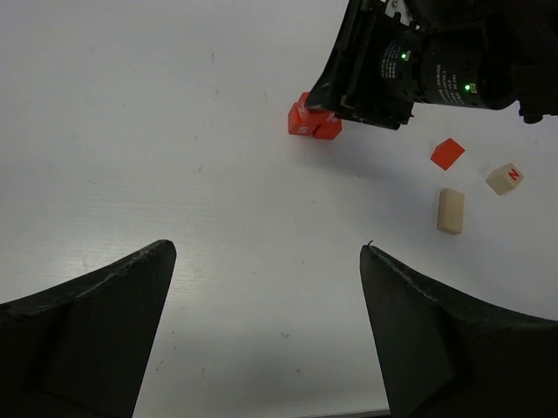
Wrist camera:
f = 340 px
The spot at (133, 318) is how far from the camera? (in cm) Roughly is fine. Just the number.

11

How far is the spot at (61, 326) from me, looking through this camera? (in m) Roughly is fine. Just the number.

0.07

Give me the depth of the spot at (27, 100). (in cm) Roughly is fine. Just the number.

37

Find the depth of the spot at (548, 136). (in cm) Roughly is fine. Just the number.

57

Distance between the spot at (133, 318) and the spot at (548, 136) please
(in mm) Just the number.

702

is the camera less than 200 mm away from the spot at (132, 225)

no

